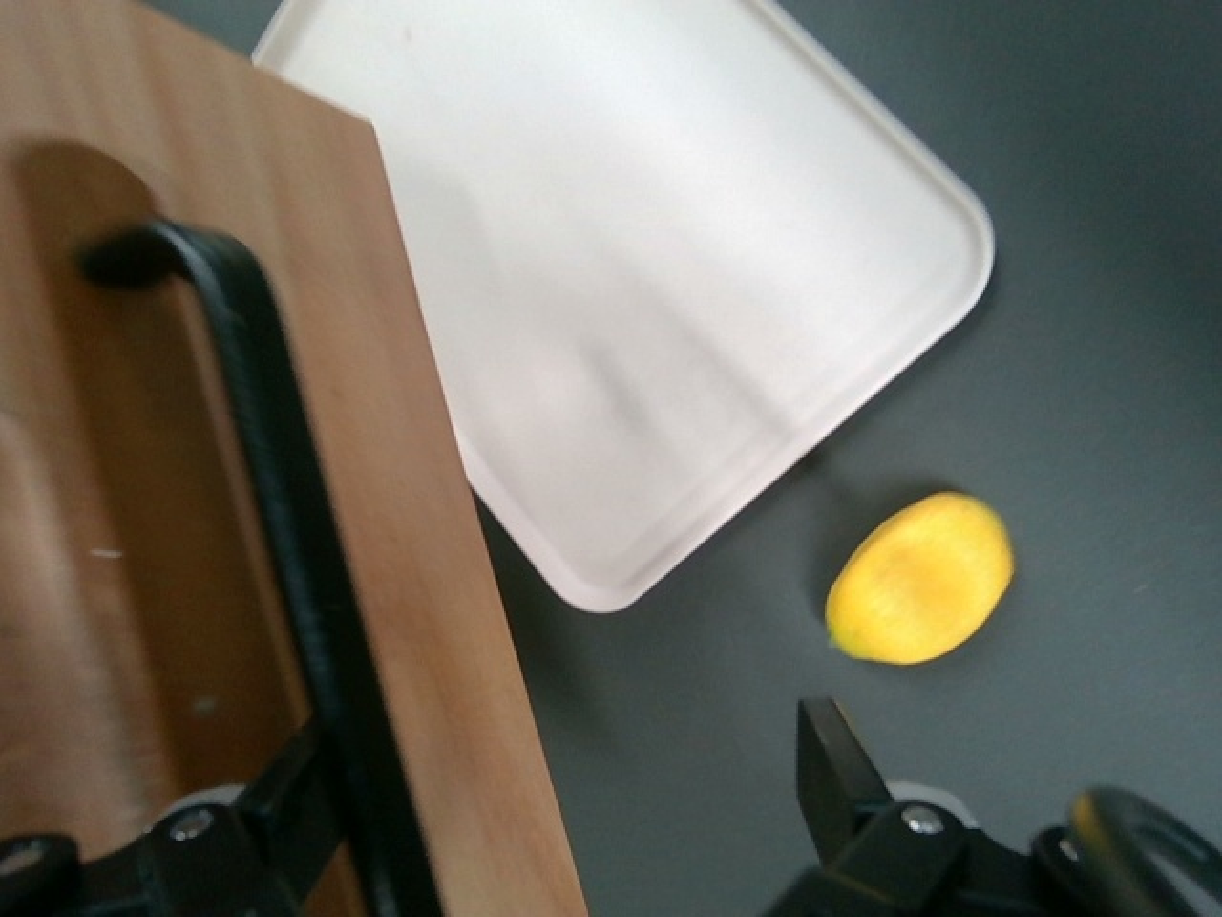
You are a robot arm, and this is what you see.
Input: What are the coordinates, in centimetres, of the handle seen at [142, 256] in a camera-centered frame with axes x right, y down, z forward?
Output: [-8.9, -3.8, 13.6]
Input: Provide the 3D position vector of the lemon in the camera's frame, axes x right, y down, z forward, in centimetres.
Output: [12.6, 4.6, 29.6]
